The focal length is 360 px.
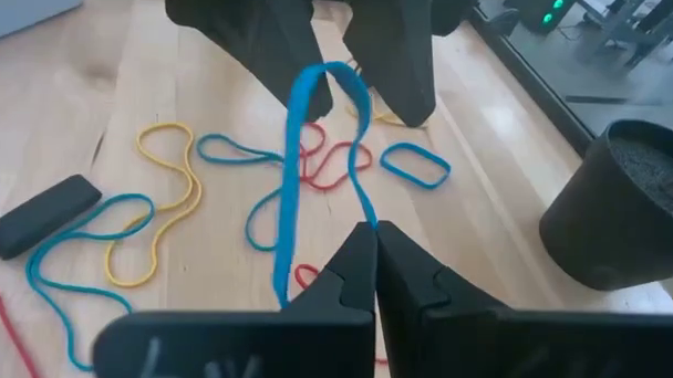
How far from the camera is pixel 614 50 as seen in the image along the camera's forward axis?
3.19m

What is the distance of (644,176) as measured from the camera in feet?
0.86

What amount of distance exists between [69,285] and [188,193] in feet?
0.28

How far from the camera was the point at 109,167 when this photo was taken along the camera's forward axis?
0.25 metres

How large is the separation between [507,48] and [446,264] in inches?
15.51

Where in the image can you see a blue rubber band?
(312,156)

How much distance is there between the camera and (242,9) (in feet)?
0.38

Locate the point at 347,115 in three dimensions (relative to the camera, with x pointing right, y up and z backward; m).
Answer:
(0.010, 0.072, -0.353)

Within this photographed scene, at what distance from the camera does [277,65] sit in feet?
0.35

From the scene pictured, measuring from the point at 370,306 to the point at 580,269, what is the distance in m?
0.30

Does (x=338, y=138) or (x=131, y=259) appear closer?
(x=131, y=259)

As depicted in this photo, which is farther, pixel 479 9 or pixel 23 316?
pixel 479 9

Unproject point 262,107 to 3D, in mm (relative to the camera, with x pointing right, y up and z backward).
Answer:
(-68, 75, -331)

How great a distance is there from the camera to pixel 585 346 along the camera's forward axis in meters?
0.03

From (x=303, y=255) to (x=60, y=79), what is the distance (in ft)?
0.82

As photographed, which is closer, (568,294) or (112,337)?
(112,337)

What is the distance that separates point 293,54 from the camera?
10.0cm

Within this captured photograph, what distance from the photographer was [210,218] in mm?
248
